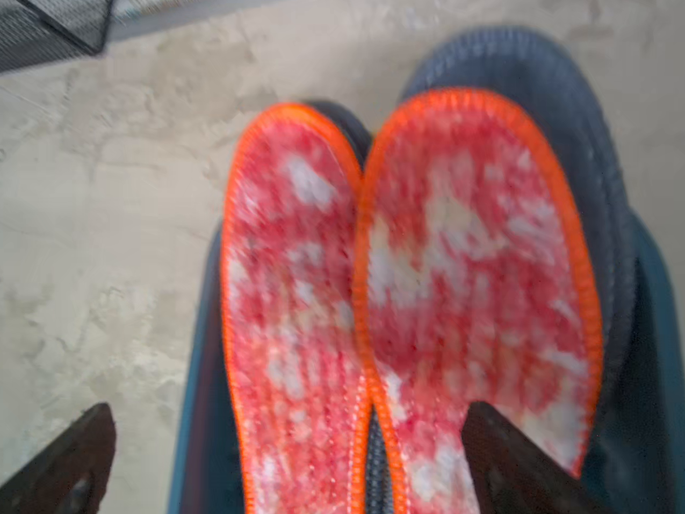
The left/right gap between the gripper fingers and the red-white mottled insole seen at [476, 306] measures 0.063 metres to the right.
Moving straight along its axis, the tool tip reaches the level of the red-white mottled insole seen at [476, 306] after 0.037 metres.
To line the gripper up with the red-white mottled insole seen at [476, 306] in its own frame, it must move 0.010 metres up.
